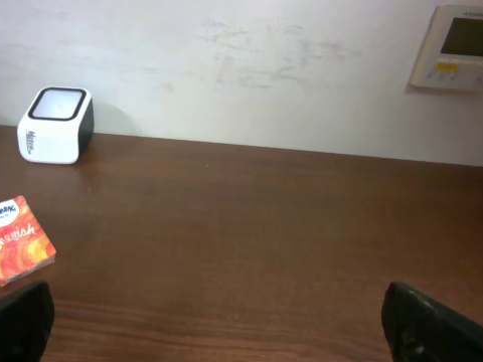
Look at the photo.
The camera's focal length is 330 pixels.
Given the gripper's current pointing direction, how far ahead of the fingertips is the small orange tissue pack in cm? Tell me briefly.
17.3 cm more.
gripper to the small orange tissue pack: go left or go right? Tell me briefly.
Should be left.
